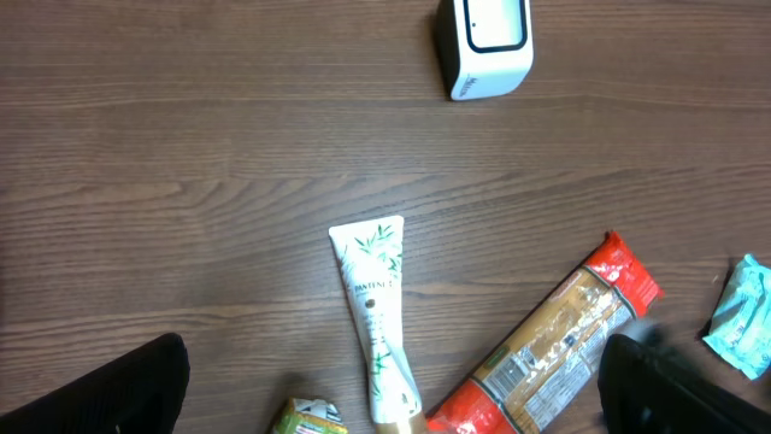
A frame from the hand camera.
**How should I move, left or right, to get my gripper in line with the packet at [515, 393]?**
The lateral correction needed for the packet at [515, 393] is to the right.

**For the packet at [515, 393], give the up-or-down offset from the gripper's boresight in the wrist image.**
From the hand camera's perspective, the packet at [515, 393] is offset from the gripper centerline by 0.267 m down.

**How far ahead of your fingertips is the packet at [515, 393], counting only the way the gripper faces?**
In the gripper's forward direction, the gap from the tips to the packet at [515, 393] measures 0.210 m.

